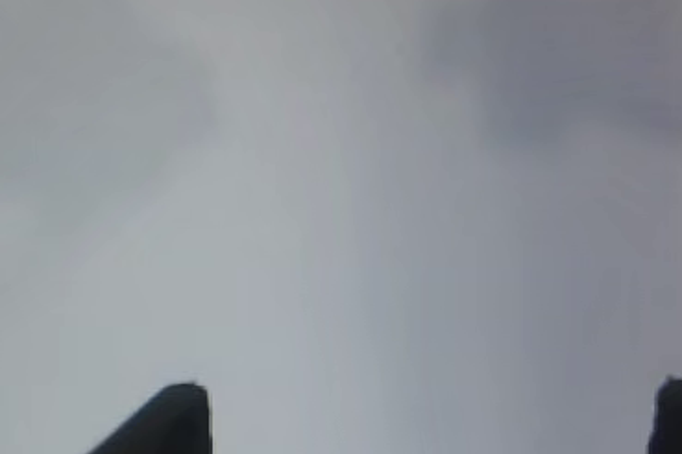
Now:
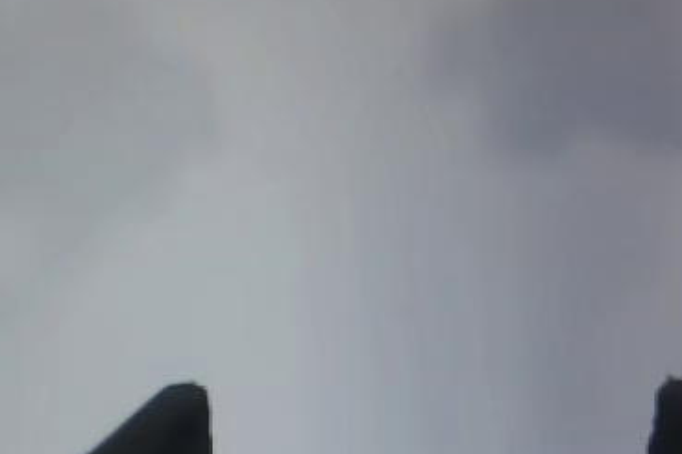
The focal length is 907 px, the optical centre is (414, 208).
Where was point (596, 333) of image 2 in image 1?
[598, 315]
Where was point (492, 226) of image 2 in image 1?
[494, 208]
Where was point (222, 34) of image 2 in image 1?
[219, 14]
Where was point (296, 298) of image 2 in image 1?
[296, 282]
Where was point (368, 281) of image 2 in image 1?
[368, 264]
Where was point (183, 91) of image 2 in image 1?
[180, 72]
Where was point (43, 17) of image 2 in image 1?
out of view
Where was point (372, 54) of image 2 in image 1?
[371, 34]
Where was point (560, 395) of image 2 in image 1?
[563, 379]
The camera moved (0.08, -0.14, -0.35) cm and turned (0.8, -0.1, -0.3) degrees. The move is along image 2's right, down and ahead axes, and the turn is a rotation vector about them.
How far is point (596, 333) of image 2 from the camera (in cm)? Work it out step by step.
Match in image 1: (598, 315)
Lens distortion: small
Corrected for the turn = (598, 315) rotated by (-0.8, 0.1, 0.3) degrees = (599, 329)
Disparity in y = 329 − 333 = -4 px, too small to triangulate
Depth ≈ 28.5 cm
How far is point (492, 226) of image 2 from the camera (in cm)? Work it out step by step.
Match in image 1: (494, 208)
Lens distortion: small
Corrected for the turn = (494, 208) rotated by (-0.8, 0.1, 0.3) degrees = (496, 221)
Disparity in y = 221 − 226 = -5 px, too small to triangulate
Depth ≈ 28.4 cm
